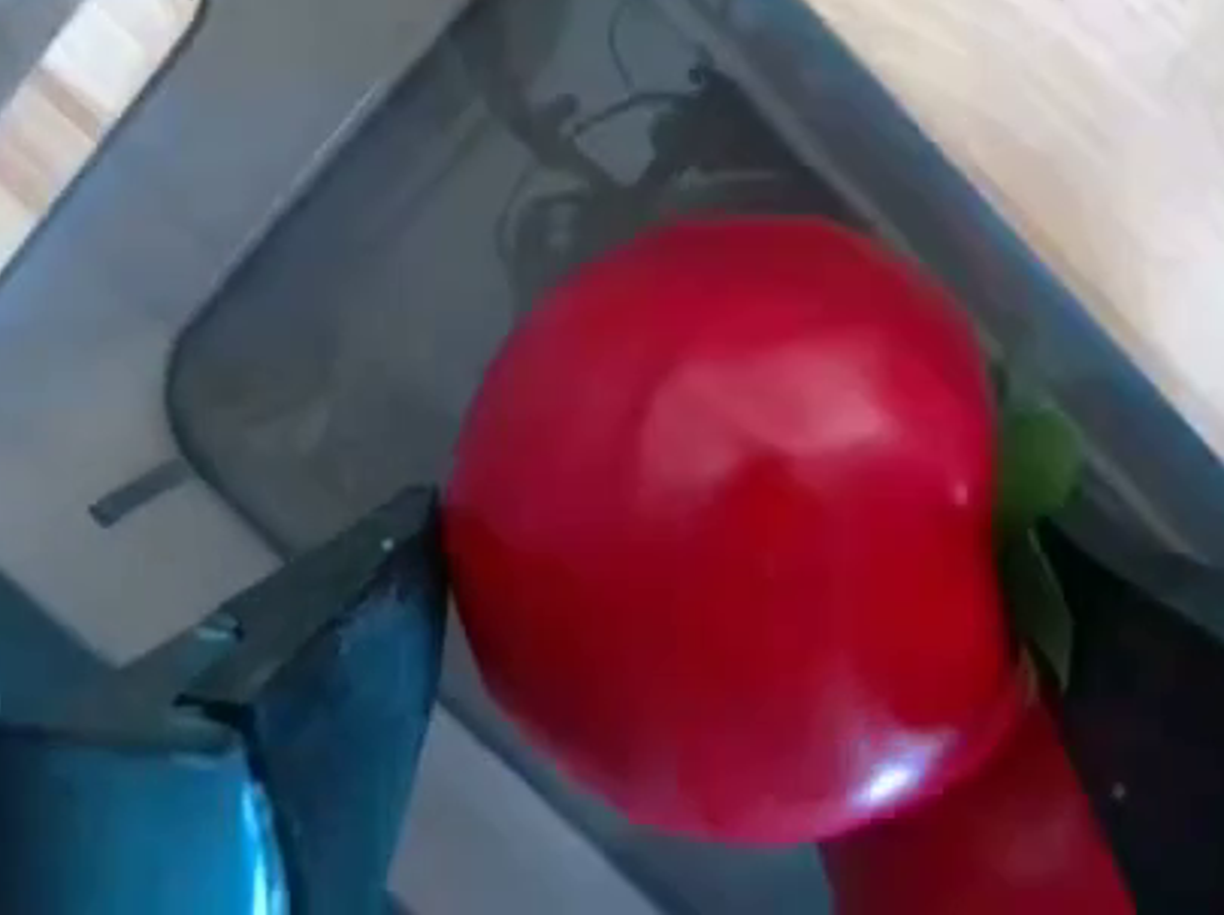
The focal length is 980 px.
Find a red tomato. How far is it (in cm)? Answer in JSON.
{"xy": [723, 523], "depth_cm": 8.8}
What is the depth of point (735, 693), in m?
0.090
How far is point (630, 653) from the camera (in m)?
0.091
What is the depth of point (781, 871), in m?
0.195
